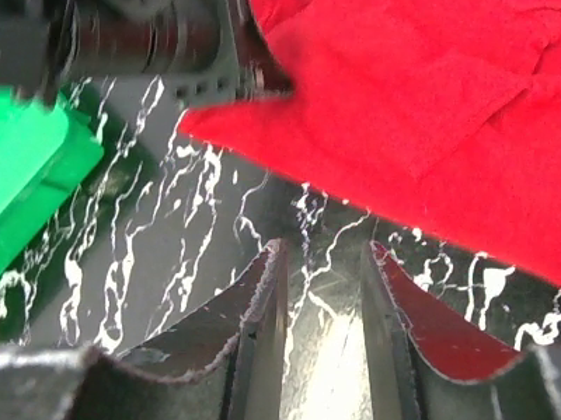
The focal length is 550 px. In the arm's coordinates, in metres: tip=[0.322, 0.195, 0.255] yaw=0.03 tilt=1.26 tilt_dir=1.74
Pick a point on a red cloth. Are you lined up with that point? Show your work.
Red cloth: at (543, 97)
Going straight down, the gripper lands at: (467, 331)
Error right in the image ≈ 0.066 m
Error up in the image ≈ 0.148 m
Image right, in the arm's axes = (cos(yaw), sin(yaw)) = (cos(0.03), sin(0.03)) = (1.000, 0.030)
Image up, in the arm's axes = (-sin(yaw), cos(yaw)) = (-0.030, 1.000)
Move = error right × image right + error up × image up = 0.066 × (1.000, 0.030) + 0.148 × (-0.030, 1.000) = (0.062, 0.150) m
Target = tip + move = (0.322, 0.195) + (0.062, 0.150) = (0.384, 0.345) m
Length of the move = √(0.062² + 0.150²) = 0.162 m
Lined up (within 0.02 m)? 0.162 ≥ 0.02, so no
